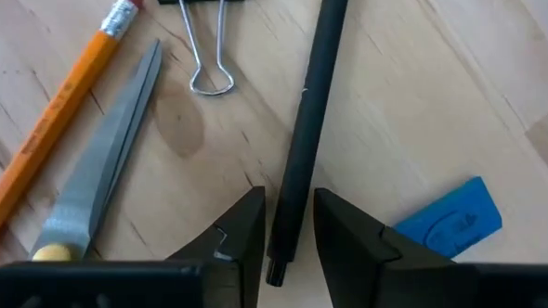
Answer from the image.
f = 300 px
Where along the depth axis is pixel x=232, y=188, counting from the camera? ~10.7 centimeters
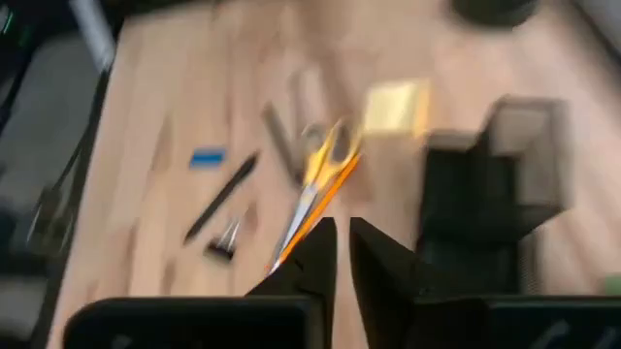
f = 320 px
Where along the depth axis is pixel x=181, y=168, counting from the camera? ~43.0 centimeters
